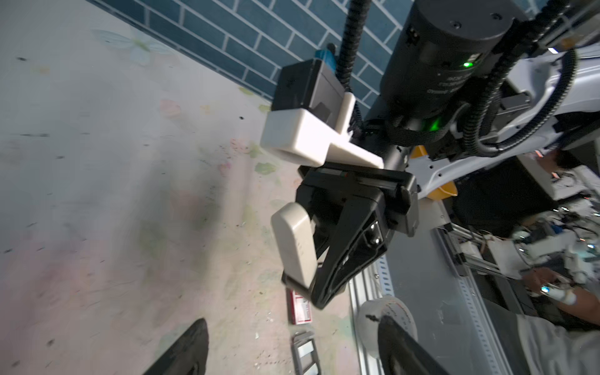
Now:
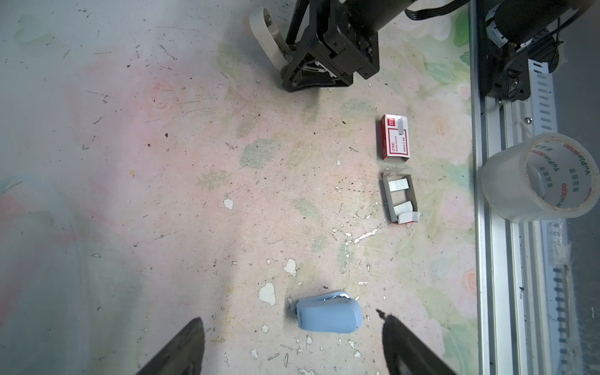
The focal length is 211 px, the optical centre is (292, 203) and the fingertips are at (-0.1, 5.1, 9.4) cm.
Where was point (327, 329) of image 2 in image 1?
out of view
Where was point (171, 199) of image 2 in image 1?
out of view
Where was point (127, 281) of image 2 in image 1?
out of view
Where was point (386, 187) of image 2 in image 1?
[296, 352]
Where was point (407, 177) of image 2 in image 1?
[312, 340]
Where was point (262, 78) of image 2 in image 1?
[187, 256]
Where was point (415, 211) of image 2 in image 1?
[319, 372]
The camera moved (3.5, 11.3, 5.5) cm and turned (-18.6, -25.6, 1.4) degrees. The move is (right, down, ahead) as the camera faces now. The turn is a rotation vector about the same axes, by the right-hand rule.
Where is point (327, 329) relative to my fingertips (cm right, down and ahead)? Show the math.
Same point in image 1: out of view, so can't triangulate
Depth ≈ 18.8 cm
Right of the camera ≈ 3.1 cm
Down from the camera ≈ 10.4 cm
Offset = (right, down, depth) − fingertips = (3.1, 10.4, 18.8) − (-0.1, 5.1, 9.4) = (3.2, 5.3, 9.4) cm
Between the fingers? no
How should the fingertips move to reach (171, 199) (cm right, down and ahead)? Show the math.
Same point in image 1: out of view, so can't triangulate
Depth ≈ 22.6 cm
Right of the camera = (x − centre x) × depth ÷ focal length = (171 − 292) × 22.6 ÷ 211 = -13.0 cm
Down from the camera = (y − centre y) × depth ÷ focal length = (199 − 203) × 22.6 ÷ 211 = -0.4 cm
Offset = (right, down, depth) − fingertips = (-13.0, -0.4, 22.6) − (-0.1, 5.1, 9.4) = (-12.9, -5.5, 13.2) cm
Between the fingers? no
